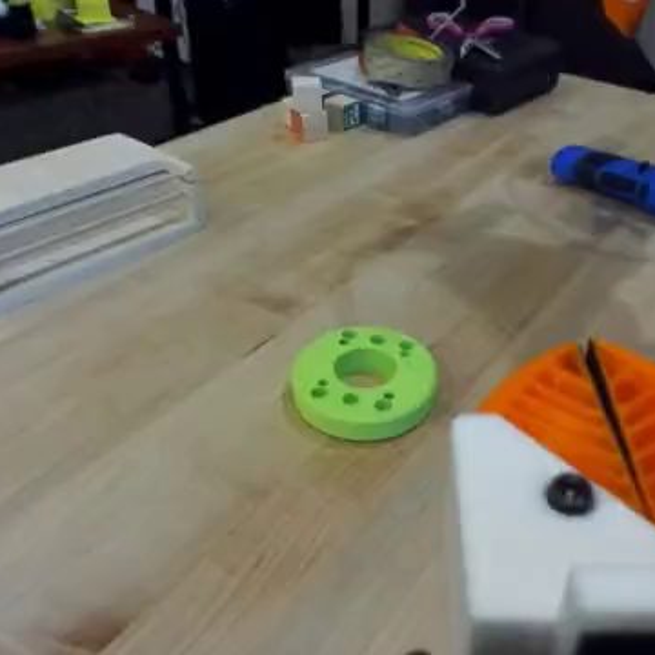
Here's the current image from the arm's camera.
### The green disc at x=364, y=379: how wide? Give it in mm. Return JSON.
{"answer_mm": 85}

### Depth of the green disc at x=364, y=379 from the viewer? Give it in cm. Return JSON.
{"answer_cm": 41.6}

